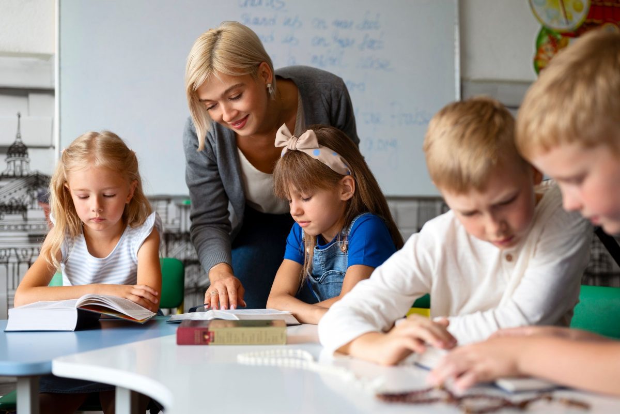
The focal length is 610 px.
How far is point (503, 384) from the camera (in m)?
0.687
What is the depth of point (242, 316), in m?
1.300
